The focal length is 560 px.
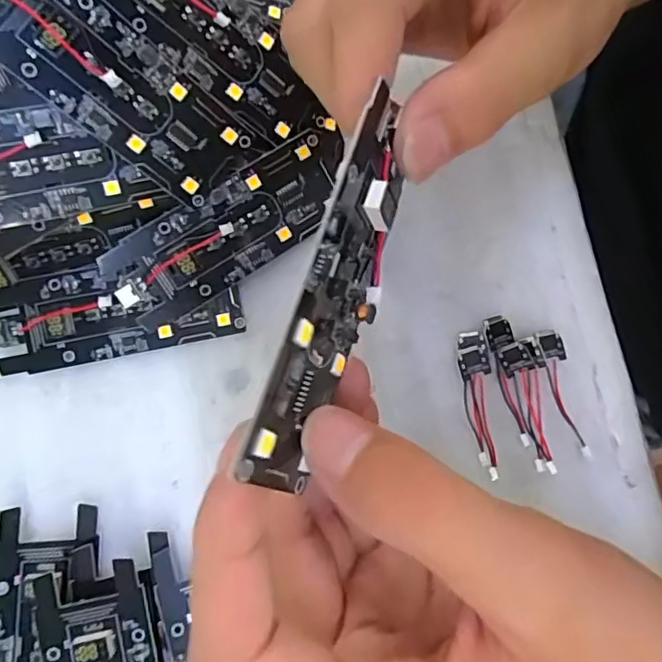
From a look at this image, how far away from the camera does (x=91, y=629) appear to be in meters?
0.210

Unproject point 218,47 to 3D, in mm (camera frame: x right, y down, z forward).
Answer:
(-42, -107, 202)

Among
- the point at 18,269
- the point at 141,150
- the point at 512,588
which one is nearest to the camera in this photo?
the point at 512,588

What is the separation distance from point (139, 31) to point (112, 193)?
0.190 ft

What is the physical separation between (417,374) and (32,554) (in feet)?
0.534

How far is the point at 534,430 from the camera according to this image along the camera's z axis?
0.754ft

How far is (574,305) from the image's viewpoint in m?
0.237

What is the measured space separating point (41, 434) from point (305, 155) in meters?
0.154

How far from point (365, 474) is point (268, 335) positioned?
0.394ft

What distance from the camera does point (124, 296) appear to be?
0.705 feet

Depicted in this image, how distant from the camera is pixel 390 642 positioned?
5.33 inches

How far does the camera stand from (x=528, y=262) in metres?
0.238

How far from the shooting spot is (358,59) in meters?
0.134

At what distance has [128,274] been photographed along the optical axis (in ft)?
0.710

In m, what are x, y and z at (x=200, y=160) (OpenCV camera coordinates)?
(-0.050, -0.066, 0.209)

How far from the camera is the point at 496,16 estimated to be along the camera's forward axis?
0.153m

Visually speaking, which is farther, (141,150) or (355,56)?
(141,150)

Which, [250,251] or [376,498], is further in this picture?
[250,251]

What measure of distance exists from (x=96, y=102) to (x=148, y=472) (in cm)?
14.3

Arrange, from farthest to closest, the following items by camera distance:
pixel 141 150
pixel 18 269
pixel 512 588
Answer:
pixel 18 269 → pixel 141 150 → pixel 512 588

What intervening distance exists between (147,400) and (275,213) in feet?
0.303

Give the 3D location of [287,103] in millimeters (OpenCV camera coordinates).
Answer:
(-18, -93, 220)
